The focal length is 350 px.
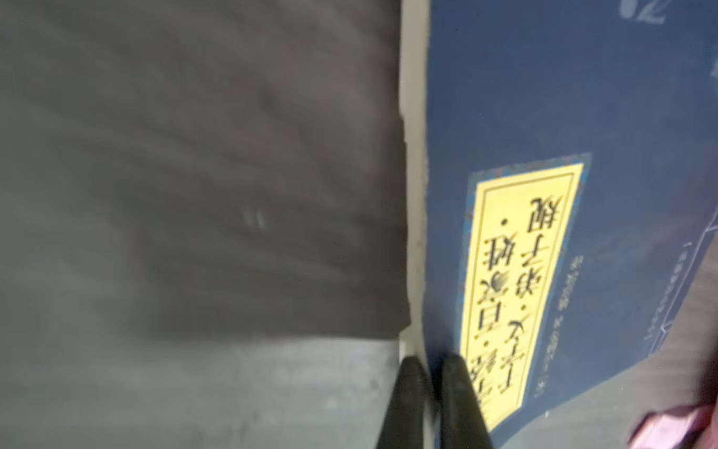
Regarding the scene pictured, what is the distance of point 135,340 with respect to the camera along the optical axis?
0.269ft

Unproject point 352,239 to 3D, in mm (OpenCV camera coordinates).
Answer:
(-1, 3, 85)

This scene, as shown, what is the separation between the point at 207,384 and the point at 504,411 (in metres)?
0.102

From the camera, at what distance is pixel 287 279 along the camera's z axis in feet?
0.279

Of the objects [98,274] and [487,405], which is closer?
[98,274]

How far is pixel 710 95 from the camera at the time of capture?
0.289 feet

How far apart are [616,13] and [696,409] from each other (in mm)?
316

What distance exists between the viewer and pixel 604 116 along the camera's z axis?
79 millimetres

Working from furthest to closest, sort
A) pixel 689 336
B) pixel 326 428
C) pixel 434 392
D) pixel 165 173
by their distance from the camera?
pixel 689 336 > pixel 326 428 > pixel 434 392 > pixel 165 173

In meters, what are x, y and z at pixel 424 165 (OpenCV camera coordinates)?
(0.014, -0.012, 0.073)

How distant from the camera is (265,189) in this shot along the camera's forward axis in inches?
2.88

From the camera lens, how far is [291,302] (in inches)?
3.47

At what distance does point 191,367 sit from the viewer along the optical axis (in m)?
0.089

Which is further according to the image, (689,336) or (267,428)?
(689,336)

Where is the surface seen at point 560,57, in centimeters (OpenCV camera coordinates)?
(4.3, -3.4, 6.7)

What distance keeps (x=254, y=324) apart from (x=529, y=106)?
77 millimetres

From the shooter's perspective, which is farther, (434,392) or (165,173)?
(434,392)

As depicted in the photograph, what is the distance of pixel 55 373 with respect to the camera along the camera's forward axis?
0.266 feet

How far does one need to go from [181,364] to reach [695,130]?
15.5 centimetres

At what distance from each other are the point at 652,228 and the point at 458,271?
86 mm

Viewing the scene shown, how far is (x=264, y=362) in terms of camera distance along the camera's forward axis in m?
0.095

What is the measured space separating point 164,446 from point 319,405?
0.035 m

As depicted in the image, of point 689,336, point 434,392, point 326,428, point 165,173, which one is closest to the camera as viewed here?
point 165,173
